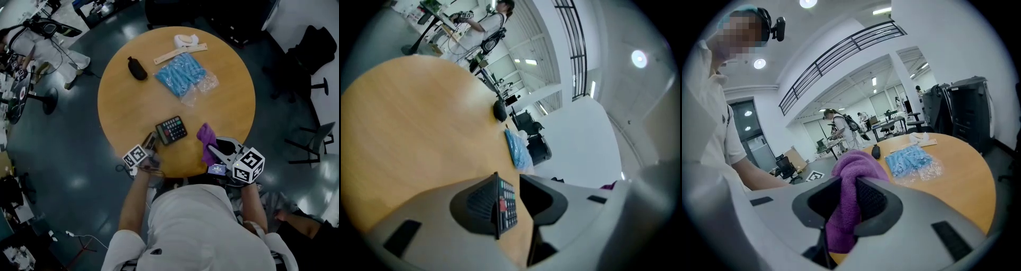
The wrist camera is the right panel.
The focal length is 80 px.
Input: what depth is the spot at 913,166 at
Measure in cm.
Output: The camera is 32.7 cm from the spot at 913,166.
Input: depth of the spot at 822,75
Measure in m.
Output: Roughly 2.244 m.
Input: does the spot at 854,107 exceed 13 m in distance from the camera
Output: No.
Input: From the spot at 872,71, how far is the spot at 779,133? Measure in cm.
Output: Best guess: 491.1 cm.
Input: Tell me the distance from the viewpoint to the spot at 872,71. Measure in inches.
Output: Looks like 102.3 in.
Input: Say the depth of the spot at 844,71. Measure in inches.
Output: Roughly 74.7 in.
